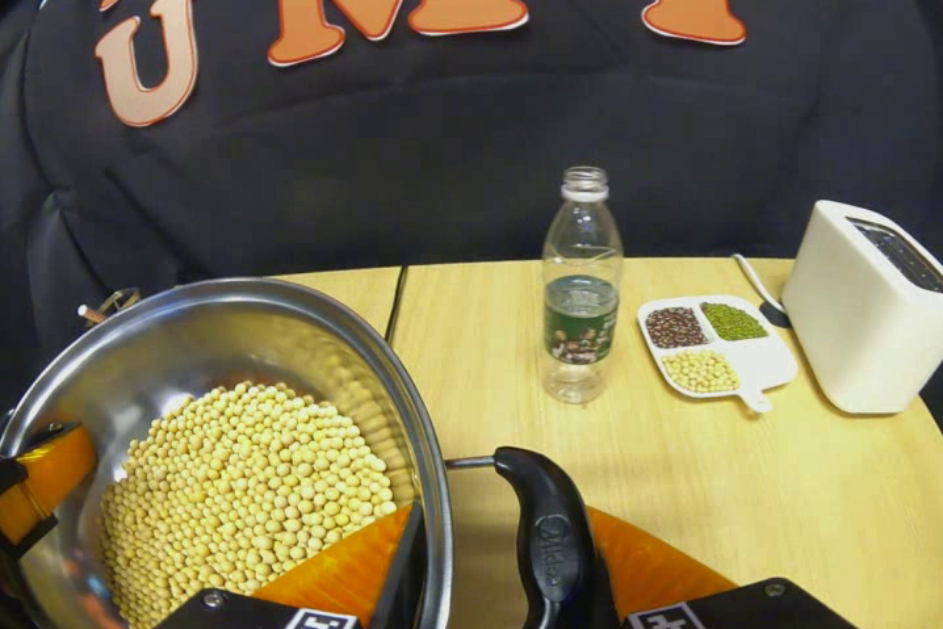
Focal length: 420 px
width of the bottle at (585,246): 5.5 cm
